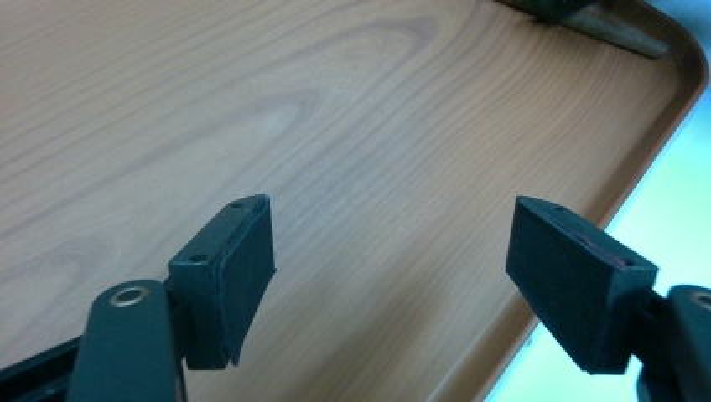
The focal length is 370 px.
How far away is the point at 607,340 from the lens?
70 mm

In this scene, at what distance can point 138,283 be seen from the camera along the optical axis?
0.219 ft

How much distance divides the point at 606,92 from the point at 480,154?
0.082m

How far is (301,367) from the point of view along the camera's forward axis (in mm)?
118

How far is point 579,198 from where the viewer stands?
6.10 inches

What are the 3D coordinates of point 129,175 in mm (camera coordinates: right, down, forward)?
(-85, -10, 137)

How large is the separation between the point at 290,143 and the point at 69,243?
0.281 ft

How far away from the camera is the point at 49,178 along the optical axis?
0.436ft

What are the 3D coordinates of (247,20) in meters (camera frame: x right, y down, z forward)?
(-0.052, -0.086, 0.173)

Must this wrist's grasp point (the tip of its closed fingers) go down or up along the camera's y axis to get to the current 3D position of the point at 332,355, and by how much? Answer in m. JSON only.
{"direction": "down", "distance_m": 0.044}

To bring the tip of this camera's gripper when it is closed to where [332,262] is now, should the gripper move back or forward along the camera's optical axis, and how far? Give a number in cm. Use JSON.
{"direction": "forward", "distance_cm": 1.9}

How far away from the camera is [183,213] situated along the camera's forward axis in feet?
0.438

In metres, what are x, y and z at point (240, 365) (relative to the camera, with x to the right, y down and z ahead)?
(-0.037, 0.053, 0.116)

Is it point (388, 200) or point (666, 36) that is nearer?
point (388, 200)

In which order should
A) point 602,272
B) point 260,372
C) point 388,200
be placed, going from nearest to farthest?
1. point 602,272
2. point 260,372
3. point 388,200

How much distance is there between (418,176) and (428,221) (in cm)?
2.0

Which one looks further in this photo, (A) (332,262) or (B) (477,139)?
(B) (477,139)

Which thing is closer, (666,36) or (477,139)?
(477,139)

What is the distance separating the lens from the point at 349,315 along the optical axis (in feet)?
0.413

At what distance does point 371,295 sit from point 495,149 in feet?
0.279

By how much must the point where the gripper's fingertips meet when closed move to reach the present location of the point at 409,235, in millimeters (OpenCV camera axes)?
(11, 6, 26)

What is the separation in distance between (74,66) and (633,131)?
25.4 centimetres

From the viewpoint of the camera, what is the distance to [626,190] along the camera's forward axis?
151 mm

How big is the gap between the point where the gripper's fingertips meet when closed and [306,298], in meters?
0.040

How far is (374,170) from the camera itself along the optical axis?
0.149m

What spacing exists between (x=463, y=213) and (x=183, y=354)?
0.111 metres

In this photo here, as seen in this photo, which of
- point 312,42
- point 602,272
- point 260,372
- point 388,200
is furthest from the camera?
point 312,42
